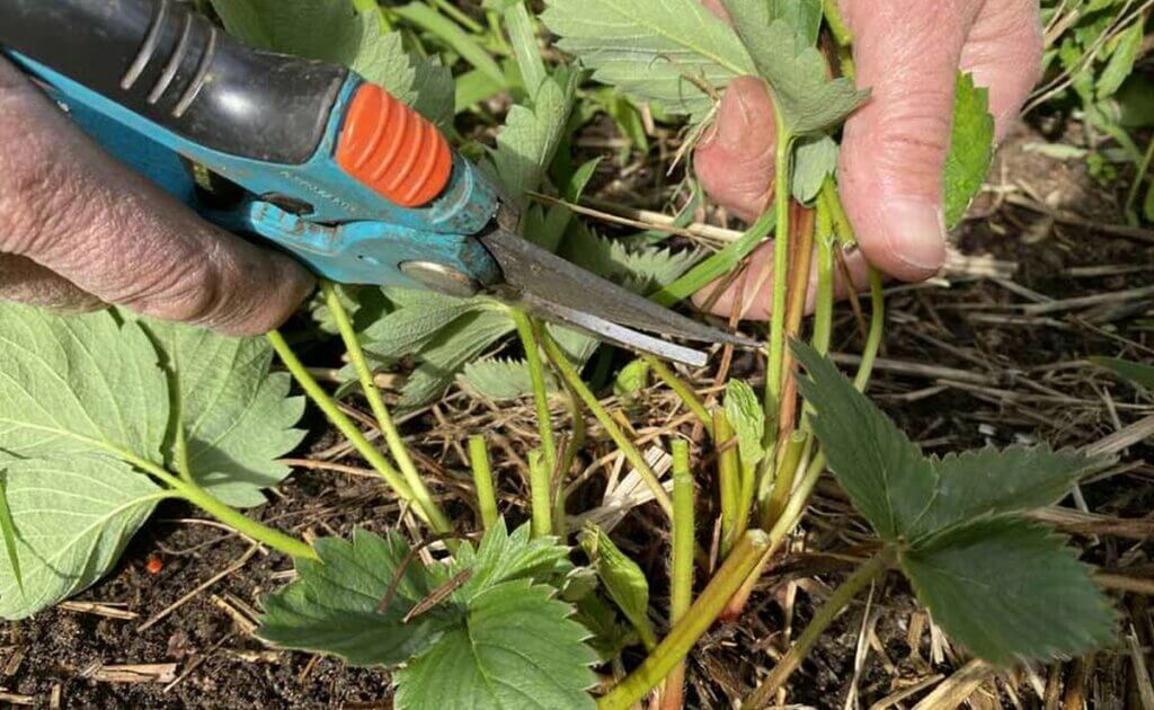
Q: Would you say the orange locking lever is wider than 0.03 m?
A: No
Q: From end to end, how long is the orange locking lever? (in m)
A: 0.023 m
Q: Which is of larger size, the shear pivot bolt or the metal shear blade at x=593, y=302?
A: The metal shear blade
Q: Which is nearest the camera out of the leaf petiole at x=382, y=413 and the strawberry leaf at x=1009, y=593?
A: The strawberry leaf
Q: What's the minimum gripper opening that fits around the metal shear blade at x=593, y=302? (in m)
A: 0.011 m
